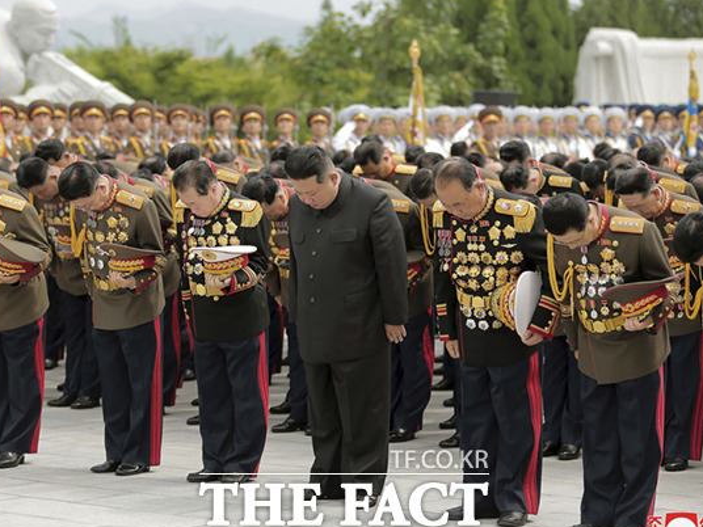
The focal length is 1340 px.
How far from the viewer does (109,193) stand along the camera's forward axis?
781 cm

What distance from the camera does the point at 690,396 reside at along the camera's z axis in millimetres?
8126

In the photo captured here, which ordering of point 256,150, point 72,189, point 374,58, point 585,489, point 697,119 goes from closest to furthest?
point 585,489 → point 72,189 → point 256,150 → point 697,119 → point 374,58

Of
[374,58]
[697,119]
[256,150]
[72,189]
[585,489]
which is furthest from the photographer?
[374,58]

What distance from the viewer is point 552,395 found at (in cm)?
867

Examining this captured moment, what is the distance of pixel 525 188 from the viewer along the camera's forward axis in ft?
28.6

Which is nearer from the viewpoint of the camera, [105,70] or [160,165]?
[160,165]

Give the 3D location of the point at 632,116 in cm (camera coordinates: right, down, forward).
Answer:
(521, -274, 2497)

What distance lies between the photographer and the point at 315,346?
688cm

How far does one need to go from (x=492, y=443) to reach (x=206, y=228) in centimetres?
204

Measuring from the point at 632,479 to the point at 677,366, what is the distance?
2.06 metres

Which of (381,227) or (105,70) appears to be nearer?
(381,227)

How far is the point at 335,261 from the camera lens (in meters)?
6.81

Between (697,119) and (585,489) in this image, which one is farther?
(697,119)

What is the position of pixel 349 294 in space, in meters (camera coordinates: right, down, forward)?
(-0.01, 0.16, 6.79)

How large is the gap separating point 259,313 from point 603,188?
3024 millimetres

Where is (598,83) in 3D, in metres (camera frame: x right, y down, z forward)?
(7.15, -5.21, 38.94)

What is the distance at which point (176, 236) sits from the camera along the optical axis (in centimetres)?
801

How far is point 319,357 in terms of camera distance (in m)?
6.88

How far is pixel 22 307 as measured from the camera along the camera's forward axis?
8.12m

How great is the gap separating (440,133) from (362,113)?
173cm

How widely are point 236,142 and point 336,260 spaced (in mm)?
11211

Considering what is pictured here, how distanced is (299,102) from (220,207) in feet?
86.1
